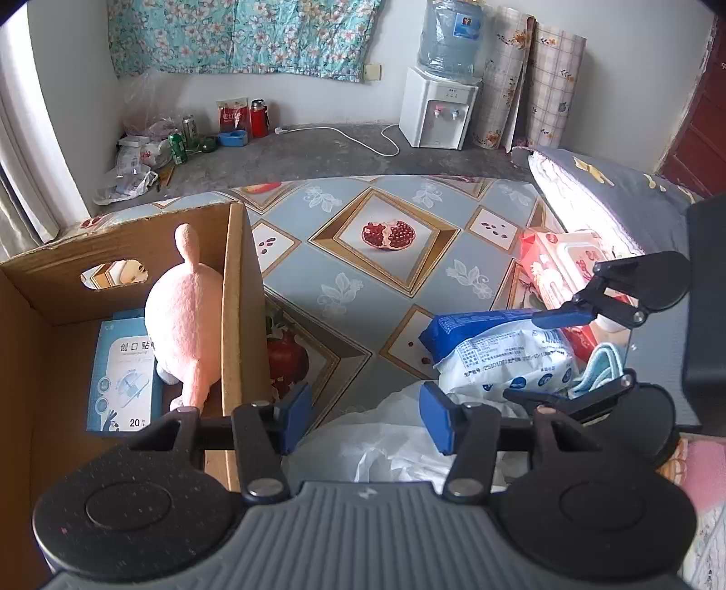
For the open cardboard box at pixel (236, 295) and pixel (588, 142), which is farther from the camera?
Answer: Pixel (588, 142).
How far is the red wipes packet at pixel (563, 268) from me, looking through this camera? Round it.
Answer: Roughly 30 centimeters.
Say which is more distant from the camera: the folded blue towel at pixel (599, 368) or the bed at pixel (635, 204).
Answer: The bed.
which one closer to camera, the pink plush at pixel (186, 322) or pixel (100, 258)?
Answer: The pink plush at pixel (186, 322).
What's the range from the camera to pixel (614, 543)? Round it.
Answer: Roughly 4 centimeters.
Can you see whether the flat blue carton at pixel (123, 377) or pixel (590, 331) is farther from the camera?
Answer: Pixel (590, 331).
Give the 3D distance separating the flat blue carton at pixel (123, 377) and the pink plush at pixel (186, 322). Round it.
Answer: Roughly 10 centimeters.
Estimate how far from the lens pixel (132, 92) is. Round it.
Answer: Roughly 102 centimeters.
